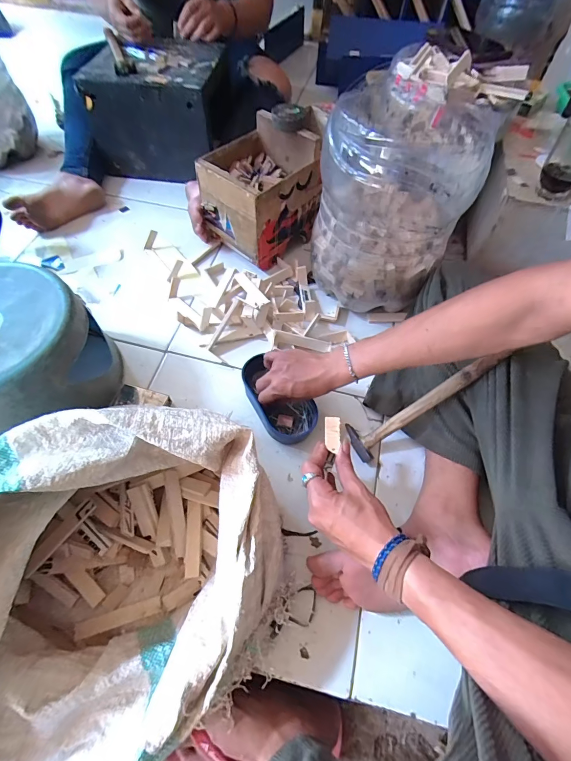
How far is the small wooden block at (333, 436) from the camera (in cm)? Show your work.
Opposite edges: (332, 416), (332, 454)
Physical span ≈ 4.9 cm
Span in pixels = 454 - 416 = 38 px
Focal length ≈ 350 px
Distance = focal length · physical span / span in pixels = 350 · 4.9 / 38 = 45.1 cm
